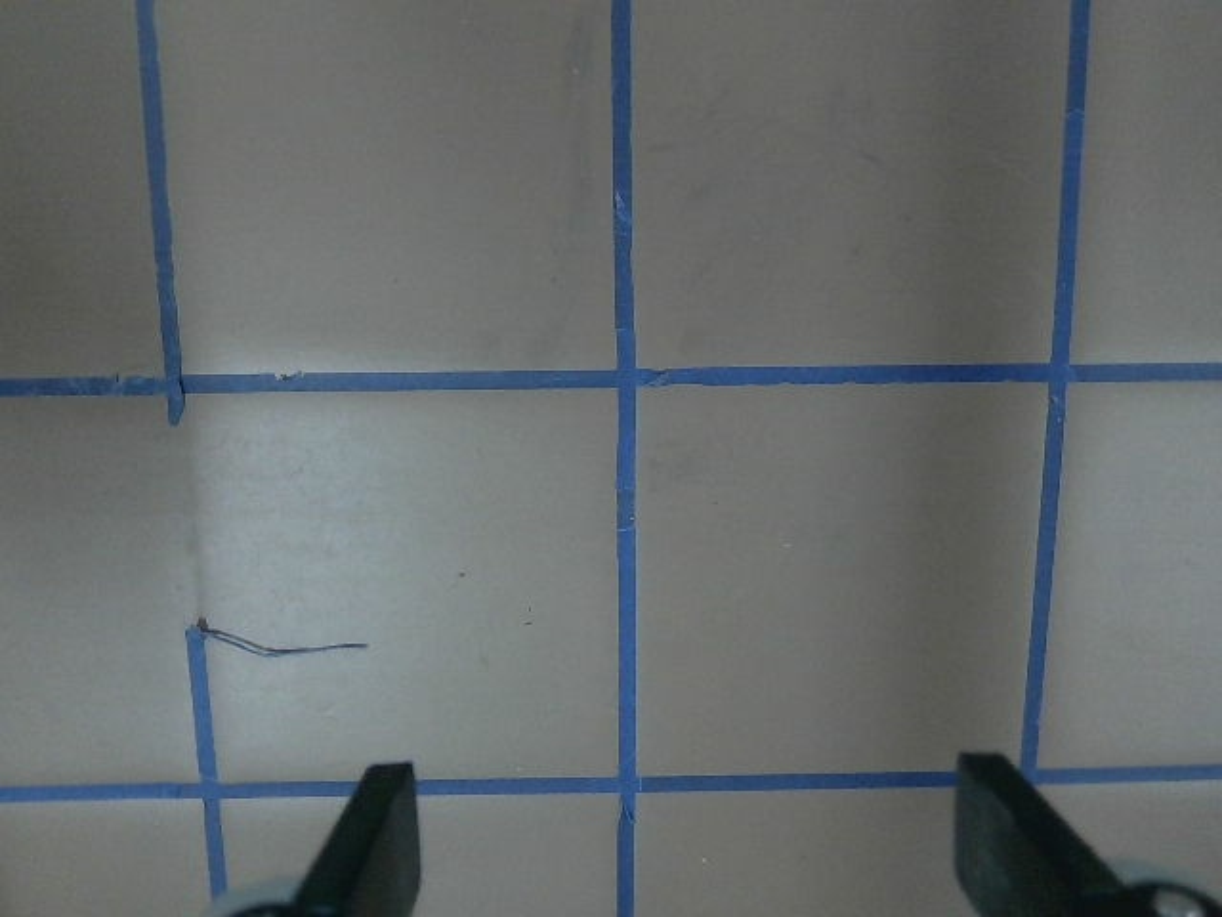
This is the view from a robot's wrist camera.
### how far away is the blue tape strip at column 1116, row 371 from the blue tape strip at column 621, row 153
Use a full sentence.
The distance of the blue tape strip at column 621, row 153 from the blue tape strip at column 1116, row 371 is about 30 centimeters.

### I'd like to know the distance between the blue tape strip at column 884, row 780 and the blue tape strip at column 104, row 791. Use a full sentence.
The vector from the blue tape strip at column 884, row 780 to the blue tape strip at column 104, row 791 has a length of 46 centimeters.

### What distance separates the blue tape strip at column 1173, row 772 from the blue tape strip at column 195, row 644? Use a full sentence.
The straight-line distance between the blue tape strip at column 1173, row 772 and the blue tape strip at column 195, row 644 is 58 centimeters.

